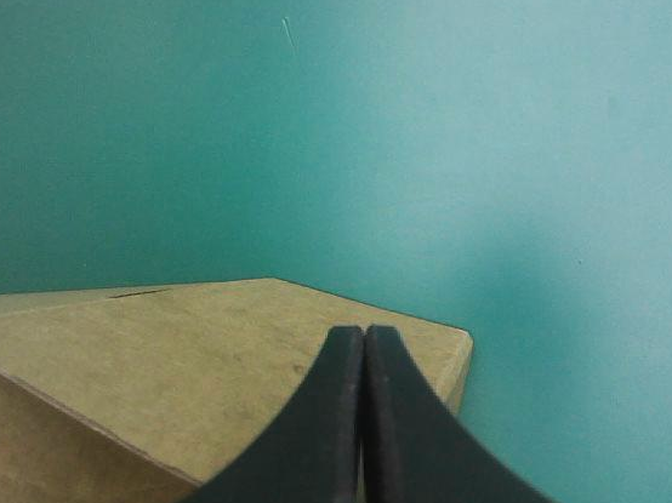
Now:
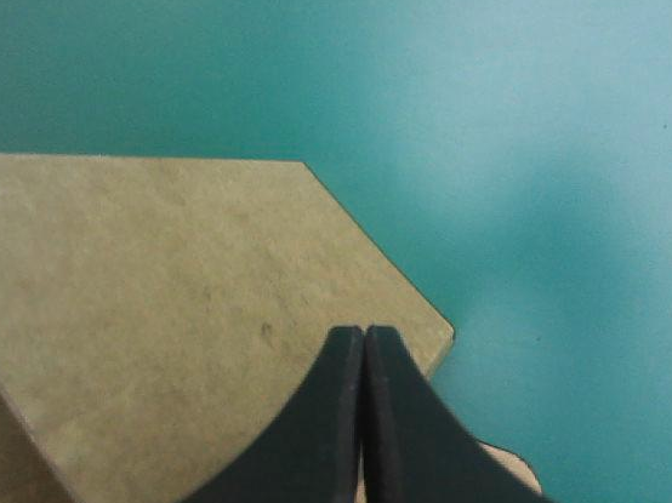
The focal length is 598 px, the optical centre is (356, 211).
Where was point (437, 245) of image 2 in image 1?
hidden
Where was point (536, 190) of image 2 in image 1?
[476, 312]
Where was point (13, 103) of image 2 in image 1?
[5, 213]
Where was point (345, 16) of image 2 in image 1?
[315, 156]
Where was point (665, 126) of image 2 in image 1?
[579, 263]
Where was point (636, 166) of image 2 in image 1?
[557, 295]
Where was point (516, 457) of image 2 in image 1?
out of view
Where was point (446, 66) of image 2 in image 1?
[401, 202]
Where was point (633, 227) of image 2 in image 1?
[556, 347]
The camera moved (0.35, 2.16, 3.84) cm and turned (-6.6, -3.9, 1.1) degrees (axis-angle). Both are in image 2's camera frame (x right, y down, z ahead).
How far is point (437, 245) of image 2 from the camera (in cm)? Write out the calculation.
In image 1: hidden, so can't triangulate
Depth ~ 25.3 cm
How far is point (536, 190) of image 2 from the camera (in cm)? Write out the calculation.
In image 1: (476, 312)
Lens distortion: small
Without the rotation = (476, 312) rotated by (6.6, 3.9, -1.1) degrees = (519, 241)
Disparity in y = 241 - 190 = 51 px
Pixels from centre = 241 - 211 = 30 px
Depth = (focal length * move down - pixels from centre * move ahead) / disparity = (598 * 2.16 - 30 * 3.84) / 51 = (1291.68 - 115.2) / 51 = 1176.48 / 51 = 23.1 cm
